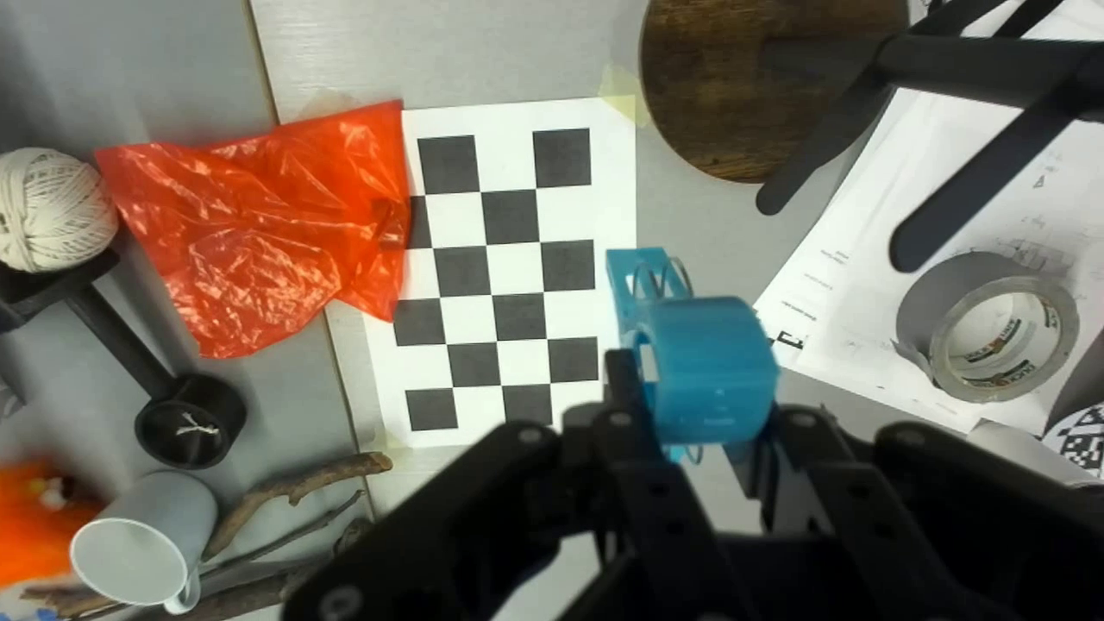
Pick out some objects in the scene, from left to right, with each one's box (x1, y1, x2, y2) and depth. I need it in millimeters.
- ball of white string: [0, 148, 118, 273]; 395 mm
- black plastic stand: [0, 249, 246, 469]; 491 mm
- white mug: [70, 471, 217, 614]; 509 mm
- red plastic bag: [96, 101, 411, 358]; 444 mm
- wooden stick: [203, 452, 392, 561]; 520 mm
- checkerboard paper: [365, 98, 636, 447]; 492 mm
- round wooden board: [641, 0, 907, 183]; 408 mm
- black plastic stand: [756, 0, 1104, 272]; 151 mm
- white printed paper: [756, 0, 1104, 433]; 483 mm
- roll of duct tape: [894, 252, 1080, 403]; 494 mm

